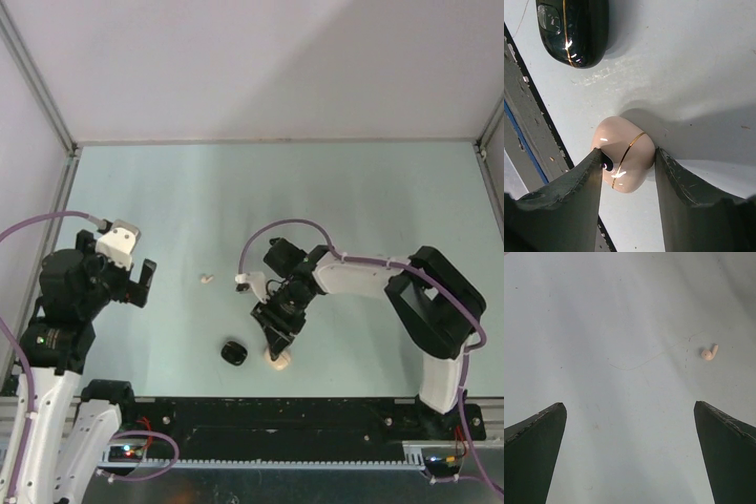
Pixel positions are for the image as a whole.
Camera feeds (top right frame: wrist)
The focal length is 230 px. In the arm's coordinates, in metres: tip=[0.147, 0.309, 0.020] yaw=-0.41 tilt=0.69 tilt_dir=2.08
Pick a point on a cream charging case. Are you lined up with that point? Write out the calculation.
Cream charging case: pixel (618, 139)
Where the gripper would land if lowered straight down: (629, 152)
Offset right in the picture ~ -0.004 m
Offset up in the picture ~ 0.012 m
Picture right, in the arm's axes = (cos(yaw), sin(yaw)) = (cos(-0.41), sin(-0.41)) = (0.917, -0.399)
Picture up, in the arm's axes = (-sin(yaw), cos(yaw)) = (0.399, 0.917)
Move = offset right * picture right + offset up * picture up = -0.004 * (0.917, -0.399) + 0.012 * (0.399, 0.917) = (0.001, 0.013) m
New position = tip + move = (0.147, 0.309) + (0.001, 0.013) = (0.148, 0.322) m
Distance to move = sqrt(0.001**2 + 0.013**2) = 0.013 m
Lined up (within 0.02 m)? 0.013 < 0.02, so yes
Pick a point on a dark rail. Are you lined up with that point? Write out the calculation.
Dark rail: pixel (518, 110)
Where the gripper would land if lowered straight down: (629, 152)
Offset right in the picture ~ -0.142 m
Offset up in the picture ~ -0.007 m, after correcting for the viewing angle (in raw pixels, the point is above the landing spot)
Picture right, in the arm's axes = (cos(yaw), sin(yaw)) = (cos(-0.41), sin(-0.41)) = (0.917, -0.399)
Picture up, in the arm's axes = (-sin(yaw), cos(yaw)) = (0.399, 0.917)
Move = offset right * picture right + offset up * picture up = -0.142 * (0.917, -0.399) + (-0.007) * (0.399, 0.917) = (-0.133, 0.050) m
New position = tip + move = (0.147, 0.309) + (-0.133, 0.050) = (0.014, 0.359) m
Distance to move = sqrt((-0.133)**2 + 0.050**2) = 0.142 m
Lined up (within 0.02 m)? 0.142 >= 0.02, so no
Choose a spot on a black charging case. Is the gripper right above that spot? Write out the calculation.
Black charging case: pixel (572, 29)
Where the gripper would land if lowered straight down: (629, 152)
Offset right in the picture ~ -0.027 m
Offset up in the picture ~ 0.074 m
Picture right, in the arm's axes = (cos(yaw), sin(yaw)) = (cos(-0.41), sin(-0.41)) = (0.917, -0.399)
Picture up, in the arm's axes = (-sin(yaw), cos(yaw)) = (0.399, 0.917)
Move = offset right * picture right + offset up * picture up = -0.027 * (0.917, -0.399) + 0.074 * (0.399, 0.917) = (0.005, 0.079) m
New position = tip + move = (0.147, 0.309) + (0.005, 0.079) = (0.152, 0.388) m
Distance to move = sqrt(0.005**2 + 0.079**2) = 0.079 m
Lined up (within 0.02 m)? 0.079 >= 0.02, so no
